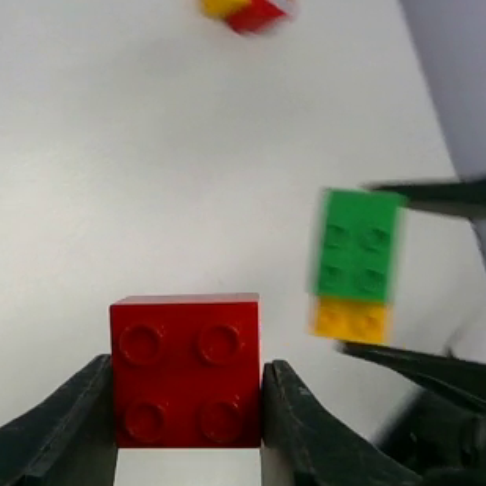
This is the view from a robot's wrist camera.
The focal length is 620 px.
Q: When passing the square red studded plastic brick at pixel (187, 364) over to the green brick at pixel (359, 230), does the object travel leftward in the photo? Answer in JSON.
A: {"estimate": "no"}
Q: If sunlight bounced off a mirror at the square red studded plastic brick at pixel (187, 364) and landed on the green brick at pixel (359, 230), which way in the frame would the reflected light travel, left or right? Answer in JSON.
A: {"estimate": "right"}
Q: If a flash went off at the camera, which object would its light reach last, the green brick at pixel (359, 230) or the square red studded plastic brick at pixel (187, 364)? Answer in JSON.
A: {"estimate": "the green brick"}
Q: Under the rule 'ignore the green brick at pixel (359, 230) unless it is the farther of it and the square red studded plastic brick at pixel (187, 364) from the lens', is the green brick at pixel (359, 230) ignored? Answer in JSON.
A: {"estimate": "no"}
